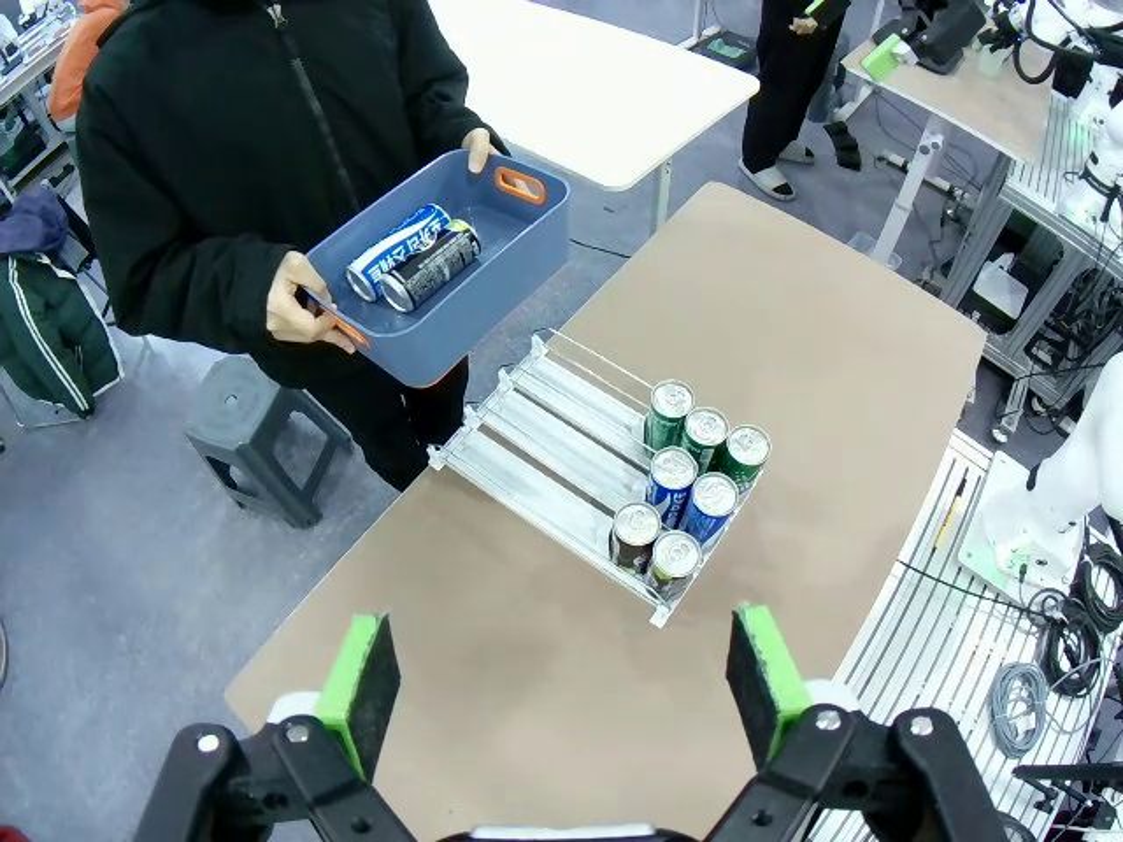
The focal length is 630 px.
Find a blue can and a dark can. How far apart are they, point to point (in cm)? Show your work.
Blue can: at (711, 507), depth ≈ 66.2 cm
Dark can: at (418, 279), depth ≈ 65.8 cm
Offset in the image plane ≈ 40.0 cm
Depth offset = 66.2 - 65.8 = 0.4 cm
Distance = √(offset in the image plane² + depth offset²) = √(40.0² + 0.4²) = 40.0 cm
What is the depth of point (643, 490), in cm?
81.8
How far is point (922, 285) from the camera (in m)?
2.13
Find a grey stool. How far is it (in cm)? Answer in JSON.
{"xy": [239, 416], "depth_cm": 146.0}
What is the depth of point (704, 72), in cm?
135.7
